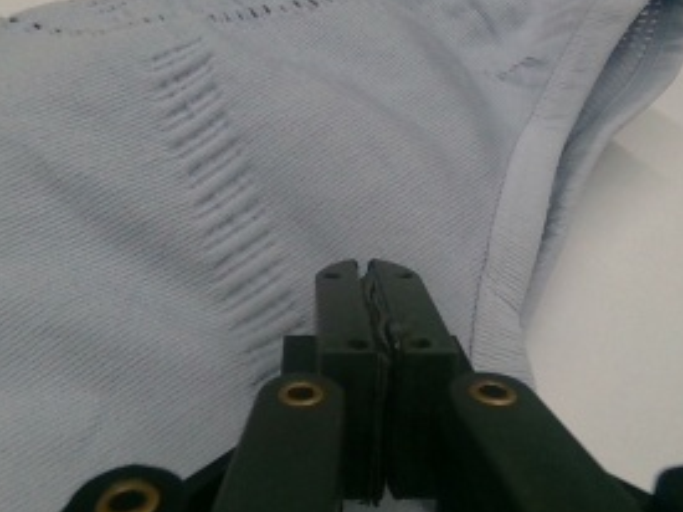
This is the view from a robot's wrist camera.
Depth-wise, pixel (202, 157) or pixel (411, 98): which comes first?
A: pixel (202, 157)
B: pixel (411, 98)
A

Out of pixel (463, 128) and pixel (194, 177), which is closer in?
A: pixel (194, 177)
B: pixel (463, 128)
A

Does pixel (78, 386) sit beyond the 4 centimetres mark from the camera?
A: Yes
B: No
A

